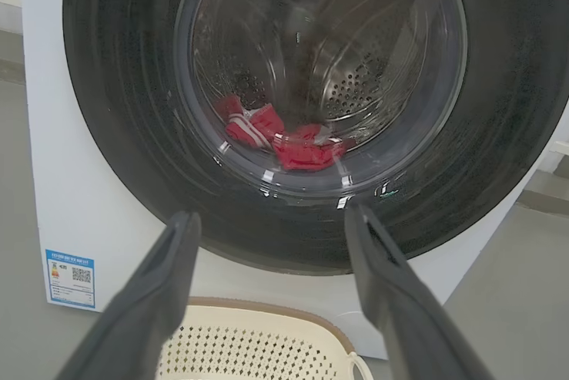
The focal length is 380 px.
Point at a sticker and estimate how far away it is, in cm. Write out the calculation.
Location: (70, 268)
Opposite edges: (48, 278), (94, 278)
Size in pixels = 94 - 48 = 46 px
True size ≈ 6.7 cm
Depth = focal length * true size / size in pixels = 380 * 6.7 / 46 = 55.3 cm
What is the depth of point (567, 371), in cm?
71.8
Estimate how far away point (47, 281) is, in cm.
52.3
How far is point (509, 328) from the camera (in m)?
0.778
